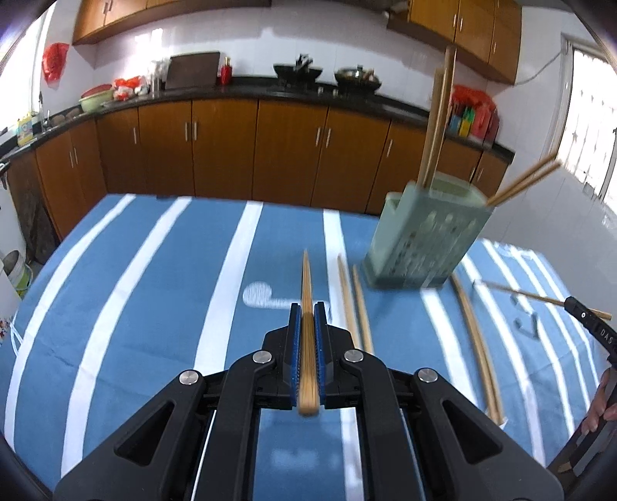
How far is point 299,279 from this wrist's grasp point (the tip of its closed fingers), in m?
0.156

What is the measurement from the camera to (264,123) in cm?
116.1

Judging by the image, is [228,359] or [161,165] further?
[161,165]

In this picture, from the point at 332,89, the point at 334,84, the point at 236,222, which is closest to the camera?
the point at 236,222

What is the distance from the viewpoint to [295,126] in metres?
1.188

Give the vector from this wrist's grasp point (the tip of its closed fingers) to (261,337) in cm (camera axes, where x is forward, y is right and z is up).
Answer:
(8.9, -4.5, -5.0)

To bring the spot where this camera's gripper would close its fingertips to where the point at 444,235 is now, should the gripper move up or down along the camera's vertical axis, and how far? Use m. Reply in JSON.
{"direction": "up", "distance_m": 0.051}

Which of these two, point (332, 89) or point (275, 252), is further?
point (332, 89)

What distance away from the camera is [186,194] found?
1.386 m

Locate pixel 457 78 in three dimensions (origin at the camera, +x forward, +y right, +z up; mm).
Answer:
(1370, 1326, 1520)

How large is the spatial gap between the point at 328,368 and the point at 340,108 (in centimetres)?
135.0

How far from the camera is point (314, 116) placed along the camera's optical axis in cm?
115.6

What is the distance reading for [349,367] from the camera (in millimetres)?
70

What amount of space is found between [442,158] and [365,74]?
0.751 meters

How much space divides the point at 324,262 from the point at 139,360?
25.3cm

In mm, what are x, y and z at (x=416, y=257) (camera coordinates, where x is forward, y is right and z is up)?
(262, 129, -8)

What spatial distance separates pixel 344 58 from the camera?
1335mm

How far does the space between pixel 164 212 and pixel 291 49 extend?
1.676m

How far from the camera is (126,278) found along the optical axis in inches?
9.18

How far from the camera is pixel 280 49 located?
49.79 inches

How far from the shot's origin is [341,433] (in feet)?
0.509

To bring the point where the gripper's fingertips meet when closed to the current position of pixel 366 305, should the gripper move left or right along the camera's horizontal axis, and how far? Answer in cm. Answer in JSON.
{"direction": "right", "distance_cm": 7.0}

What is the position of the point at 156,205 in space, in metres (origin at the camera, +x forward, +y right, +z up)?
(0.354, -0.266, 0.078)

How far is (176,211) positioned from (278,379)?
0.369m

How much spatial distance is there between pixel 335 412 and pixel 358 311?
0.397 feet

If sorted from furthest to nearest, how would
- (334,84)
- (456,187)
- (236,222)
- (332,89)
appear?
(334,84), (332,89), (236,222), (456,187)

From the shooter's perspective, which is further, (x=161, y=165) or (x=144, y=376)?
(x=161, y=165)
